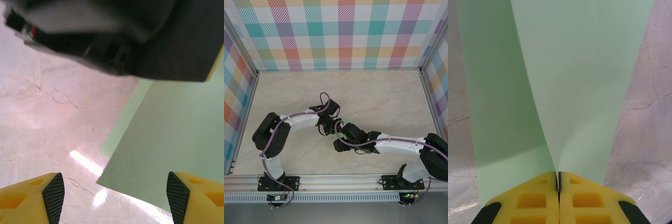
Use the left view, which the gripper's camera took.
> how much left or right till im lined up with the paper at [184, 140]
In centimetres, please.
right 5 centimetres
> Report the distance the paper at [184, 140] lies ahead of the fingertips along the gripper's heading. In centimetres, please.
5 centimetres
